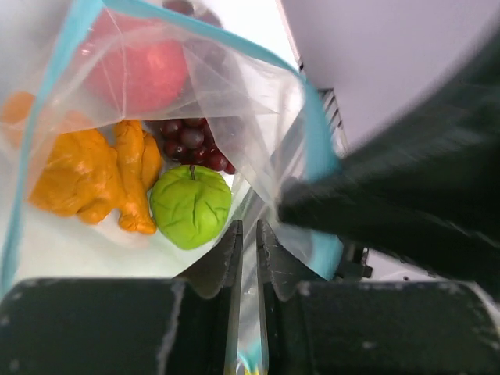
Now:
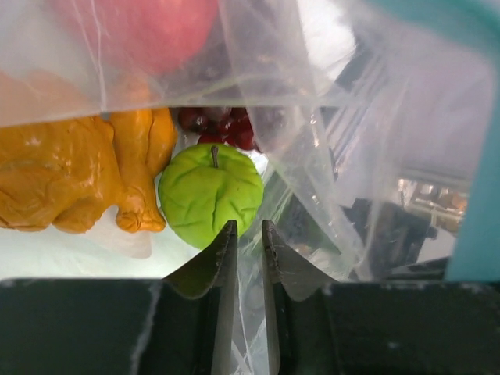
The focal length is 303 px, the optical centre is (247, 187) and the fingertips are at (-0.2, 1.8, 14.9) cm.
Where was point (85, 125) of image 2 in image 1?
[99, 146]
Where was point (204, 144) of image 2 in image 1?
[184, 165]
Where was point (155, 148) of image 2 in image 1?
[147, 168]
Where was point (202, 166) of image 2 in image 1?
[183, 178]
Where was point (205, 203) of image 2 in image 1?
[187, 204]
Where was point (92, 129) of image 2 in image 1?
[104, 149]
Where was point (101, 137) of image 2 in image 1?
[110, 155]
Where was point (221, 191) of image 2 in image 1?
[198, 194]
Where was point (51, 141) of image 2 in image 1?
[78, 154]
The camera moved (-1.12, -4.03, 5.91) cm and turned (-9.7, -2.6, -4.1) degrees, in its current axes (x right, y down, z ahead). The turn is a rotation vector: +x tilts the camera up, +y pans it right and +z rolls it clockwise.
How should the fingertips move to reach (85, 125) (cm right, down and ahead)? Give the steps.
Same point in image 1: (99, 146)
Lens distortion: small
Without the rotation = (99, 146) rotated by (9.7, 2.6, 4.1) degrees = (115, 83)
Shift in y = 83 - 125 = -42 px
Pixels from centre = 83 - 187 = -104 px
Depth = (focal length × move down - pixels from centre × move ahead) / shift = (303 × (-4.03) - (-104) × 5.91) / (-42) = (-1221.09 - (-614.64)) / (-42) = -606.45 / (-42) = 14.4 cm
Right of the camera = (x - centre x) × depth / focal length = (85 - 247) × 14.4 / 303 = -7.7 cm
Down from the camera = (y - centre y) × depth / focal length = (125 - 187) × 14.4 / 303 = -2.9 cm
Offset = (right, down, depth) - fingertips = (-7.7, -2.9, 14.4) - (-0.2, 1.8, 14.9) = (-7.5, -4.7, -0.5) cm
Between the fingers? no
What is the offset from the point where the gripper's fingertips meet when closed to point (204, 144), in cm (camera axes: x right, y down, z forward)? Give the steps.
Same point in image 1: (184, 165)
Lens distortion: small
Without the rotation = (184, 165) rotated by (9.7, 2.6, 4.1) degrees = (200, 109)
Shift in y = 109 - 144 = -35 px
Pixels from centre = 109 - 187 = -78 px
Depth = (focal length × move down - pixels from centre × move ahead) / shift = (303 × (-4.03) - (-78) × 5.91) / (-35) = (-1221.09 - (-460.98)) / (-35) = -760.11 / (-35) = 21.7 cm
Right of the camera = (x - centre x) × depth / focal length = (204 - 247) × 21.7 / 303 = -3.1 cm
Down from the camera = (y - centre y) × depth / focal length = (144 - 187) × 21.7 / 303 = -3.1 cm
Offset = (right, down, depth) - fingertips = (-3.1, -3.1, 21.7) - (-0.2, 1.8, 14.9) = (-2.9, -4.9, 6.8) cm
Between the fingers? no
